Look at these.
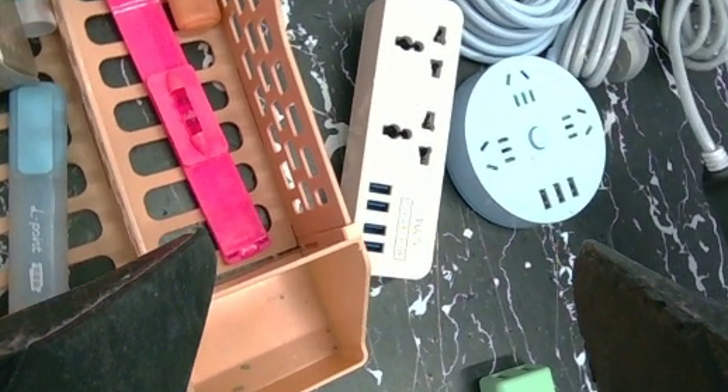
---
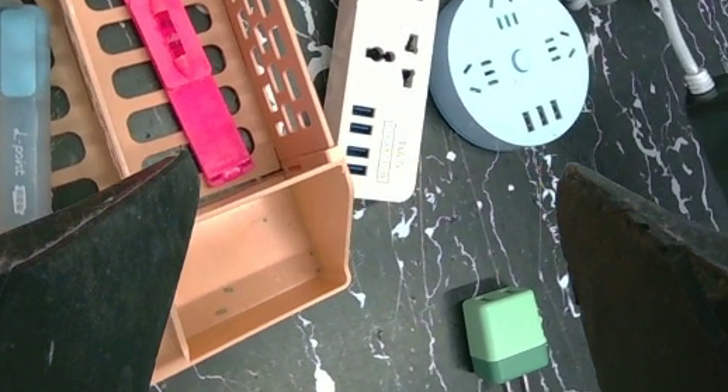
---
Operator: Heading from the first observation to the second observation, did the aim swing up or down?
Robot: down
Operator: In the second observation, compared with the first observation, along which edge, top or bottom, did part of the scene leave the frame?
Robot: top
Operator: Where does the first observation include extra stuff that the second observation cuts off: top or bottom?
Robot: top
